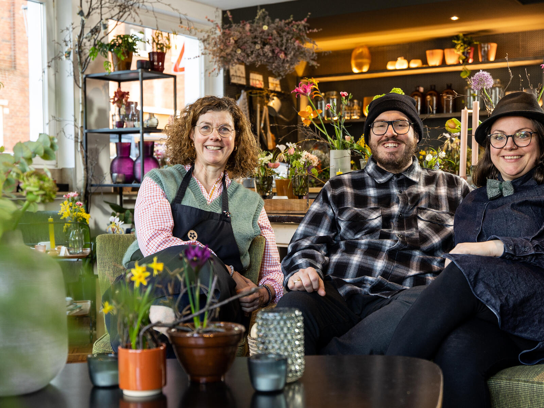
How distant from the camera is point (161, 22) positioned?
5.36 m

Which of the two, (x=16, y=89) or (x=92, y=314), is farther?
(x=16, y=89)

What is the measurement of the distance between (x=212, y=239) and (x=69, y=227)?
147 centimetres

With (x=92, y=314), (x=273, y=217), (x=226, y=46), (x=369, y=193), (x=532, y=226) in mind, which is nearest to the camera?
(x=92, y=314)

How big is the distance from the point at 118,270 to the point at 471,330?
1.12 metres

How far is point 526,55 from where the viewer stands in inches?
235

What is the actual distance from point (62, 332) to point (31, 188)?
0.39 metres

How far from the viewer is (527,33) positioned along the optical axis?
5.94m

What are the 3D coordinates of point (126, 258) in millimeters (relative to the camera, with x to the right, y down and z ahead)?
(-455, 169, 2045)

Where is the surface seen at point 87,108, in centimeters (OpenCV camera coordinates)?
(-134, -69, 474)

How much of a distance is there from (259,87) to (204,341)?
523 centimetres

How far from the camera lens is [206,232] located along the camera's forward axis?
2.09 metres

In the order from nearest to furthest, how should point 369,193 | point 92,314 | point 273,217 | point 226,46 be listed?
point 92,314 < point 369,193 < point 273,217 < point 226,46

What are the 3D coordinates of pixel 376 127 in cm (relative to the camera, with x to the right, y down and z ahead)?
(37, -27, 226)

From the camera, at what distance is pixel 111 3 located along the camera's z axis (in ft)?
15.7

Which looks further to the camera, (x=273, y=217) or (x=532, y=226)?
(x=273, y=217)

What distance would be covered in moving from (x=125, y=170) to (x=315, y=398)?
3.60 metres

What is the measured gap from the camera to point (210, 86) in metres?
5.90

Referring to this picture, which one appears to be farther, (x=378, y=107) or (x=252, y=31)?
(x=252, y=31)

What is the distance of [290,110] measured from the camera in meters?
6.64

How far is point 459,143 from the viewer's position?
2.85 m

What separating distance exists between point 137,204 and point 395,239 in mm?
850

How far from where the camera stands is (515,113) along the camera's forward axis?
1.88 meters
